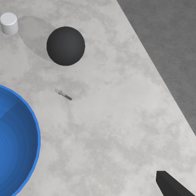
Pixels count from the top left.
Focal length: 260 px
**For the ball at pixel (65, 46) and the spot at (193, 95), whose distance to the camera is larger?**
spot at (193, 95)

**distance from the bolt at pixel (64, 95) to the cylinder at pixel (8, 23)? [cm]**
14.3

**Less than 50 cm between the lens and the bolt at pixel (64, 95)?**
yes

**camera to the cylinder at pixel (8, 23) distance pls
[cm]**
38.5

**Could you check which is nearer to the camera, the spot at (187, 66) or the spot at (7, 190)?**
spot at (7, 190)

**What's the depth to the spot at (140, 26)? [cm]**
146.8

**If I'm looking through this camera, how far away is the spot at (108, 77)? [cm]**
40.0

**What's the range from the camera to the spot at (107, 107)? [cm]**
37.6

